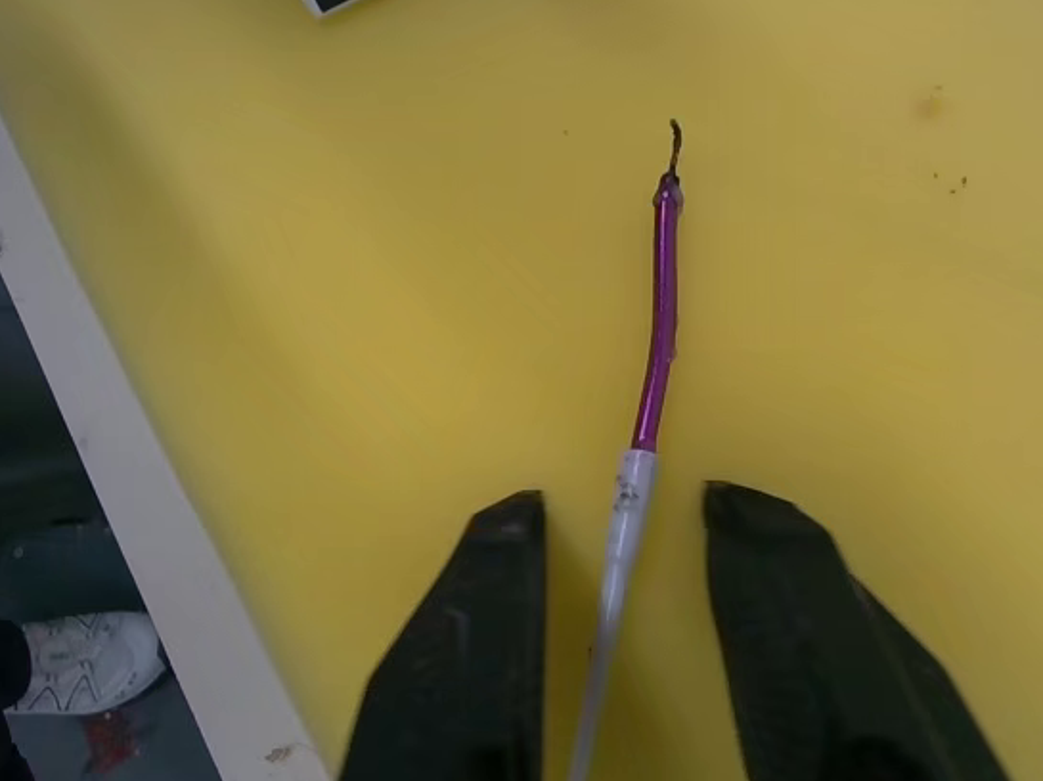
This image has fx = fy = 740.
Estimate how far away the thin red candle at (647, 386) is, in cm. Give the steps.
Actual size ≈ 8.8 cm
Edge pixels: (590, 768), (679, 175)
Apparent size = √((679 − 590)² + (768 − 175)²) = 600 px
Depth = focal length × actual size / apparent size = 740 × 8.8 / 600 = 10.9 cm
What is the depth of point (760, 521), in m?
0.085
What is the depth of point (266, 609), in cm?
11.1
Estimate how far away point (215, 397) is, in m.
0.122
